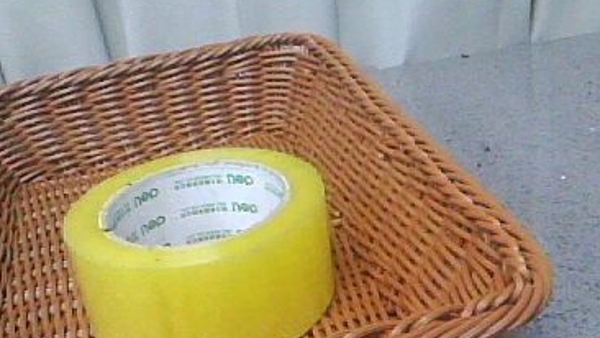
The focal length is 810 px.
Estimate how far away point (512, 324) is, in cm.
25.2
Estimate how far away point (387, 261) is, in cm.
36.4
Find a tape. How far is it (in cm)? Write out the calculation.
Position in the image: (202, 246)
Edge pixels: (79, 287), (328, 226)
Size in the image = sqrt((328 - 79)^2 + (287 - 226)^2) = 256 px
Actual size: about 10.3 cm
Depth = focal length * actual size / size in the image = 810 * 10.3 / 256 = 32.6 cm
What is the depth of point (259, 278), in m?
0.309
